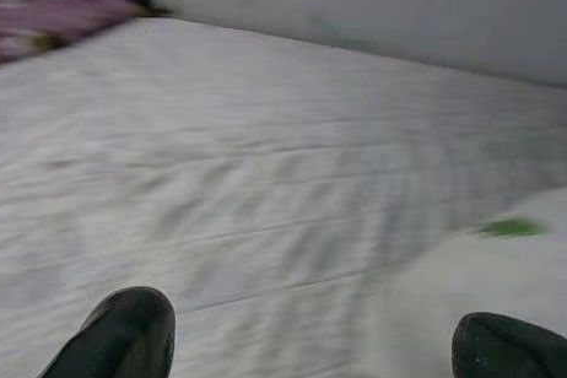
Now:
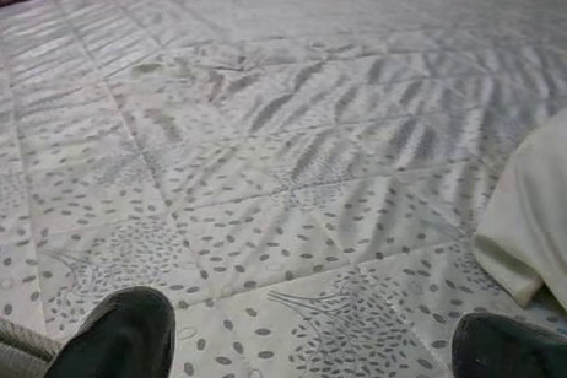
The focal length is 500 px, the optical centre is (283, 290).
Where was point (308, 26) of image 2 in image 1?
[228, 116]
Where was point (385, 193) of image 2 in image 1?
[279, 314]
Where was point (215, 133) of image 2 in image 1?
[120, 243]
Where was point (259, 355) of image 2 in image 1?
out of view
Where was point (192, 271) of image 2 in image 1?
out of view
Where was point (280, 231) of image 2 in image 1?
hidden
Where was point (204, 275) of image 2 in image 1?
out of view
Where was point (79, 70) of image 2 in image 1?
out of view
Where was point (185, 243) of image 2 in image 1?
out of view
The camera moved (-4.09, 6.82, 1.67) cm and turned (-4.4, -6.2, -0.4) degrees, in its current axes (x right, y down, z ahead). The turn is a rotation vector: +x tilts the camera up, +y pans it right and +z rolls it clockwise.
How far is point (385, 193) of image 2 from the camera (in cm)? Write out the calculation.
In image 1: (279, 314)
Lens distortion: small
Without the rotation = (279, 314) rotated by (4.4, 6.2, 0.4) degrees = (333, 276)
Disparity in y = 276 - 193 = 83 px
Pixels from centre = 276 - 290 = -14 px
Depth = (focal length * move down - pixels from centre * move ahead) / disparity = (500 * 6.82 - (-14) * 1.67) / 83 = (3410 - (-23.38)) / 83 = 3433.38 / 83 = 41.4 cm
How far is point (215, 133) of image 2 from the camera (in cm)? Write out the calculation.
In image 1: (120, 243)
Lens distortion: small
Without the rotation = (120, 243) rotated by (4.4, 6.2, 0.4) degrees = (177, 205)
Disparity in y = 205 - 133 = 72 px
Pixels from centre = 205 - 290 = -85 px
Depth = (focal length * move down - pixels from centre * move ahead) / disparity = (500 * 6.82 - (-85) * 1.67) / 72 = (3410 - (-141.95)) / 72 = 3551.95 / 72 = 49.3 cm
